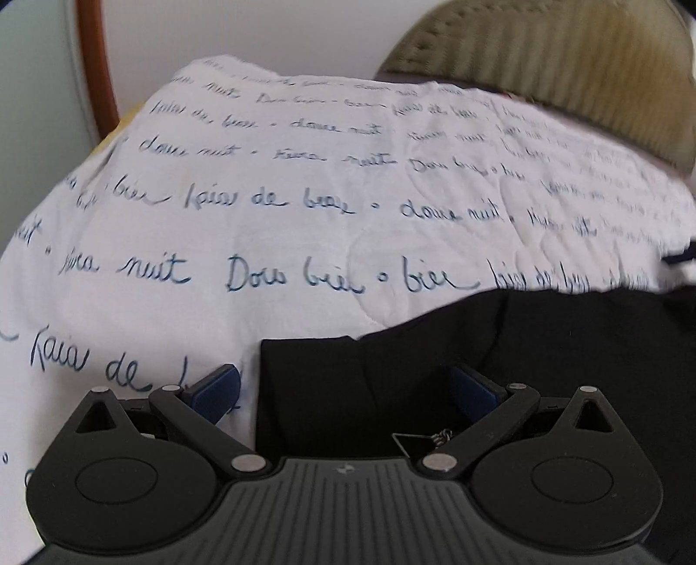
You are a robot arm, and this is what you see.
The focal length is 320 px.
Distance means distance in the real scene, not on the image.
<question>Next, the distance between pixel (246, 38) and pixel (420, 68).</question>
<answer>~44.9 centimetres</answer>
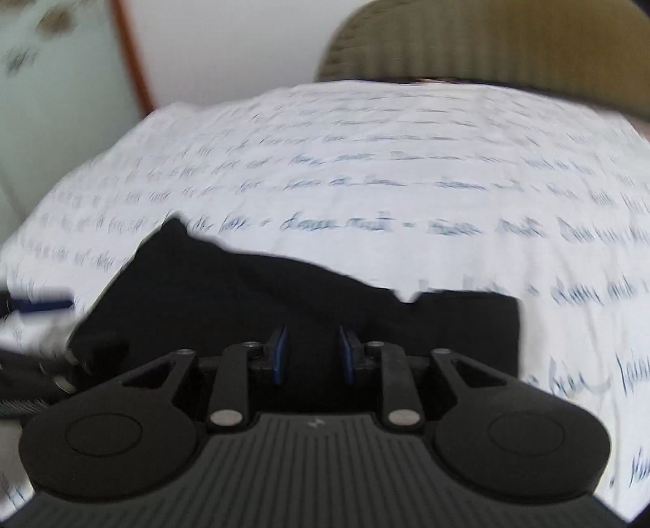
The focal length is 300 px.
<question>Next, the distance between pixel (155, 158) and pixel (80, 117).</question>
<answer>~67.2 centimetres</answer>
